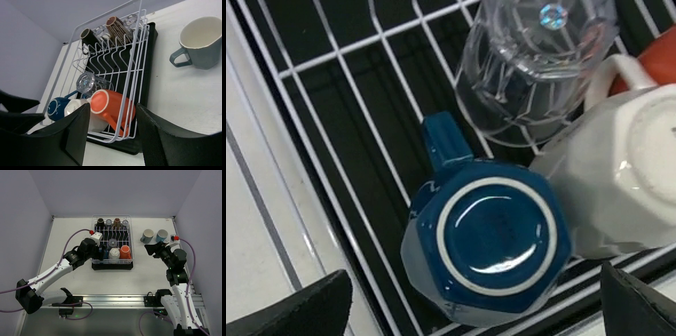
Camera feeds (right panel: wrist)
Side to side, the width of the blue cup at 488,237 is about 0.070 metres.
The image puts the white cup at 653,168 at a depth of 0.186 metres.
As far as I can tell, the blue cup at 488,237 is 0.173 metres from the camera.
